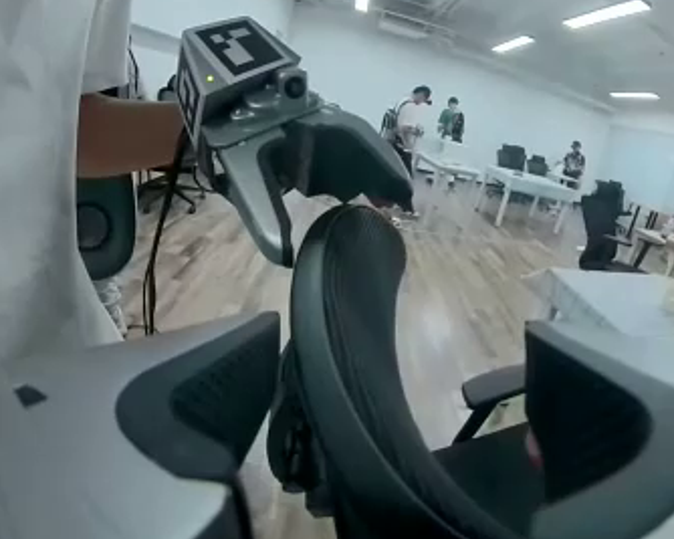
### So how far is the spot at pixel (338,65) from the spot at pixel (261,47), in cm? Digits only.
617.5

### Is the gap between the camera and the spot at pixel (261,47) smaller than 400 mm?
Yes.

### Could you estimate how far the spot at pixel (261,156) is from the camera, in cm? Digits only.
19.5

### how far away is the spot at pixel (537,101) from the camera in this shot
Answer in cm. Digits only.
477.3

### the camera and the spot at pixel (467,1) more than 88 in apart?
Yes.

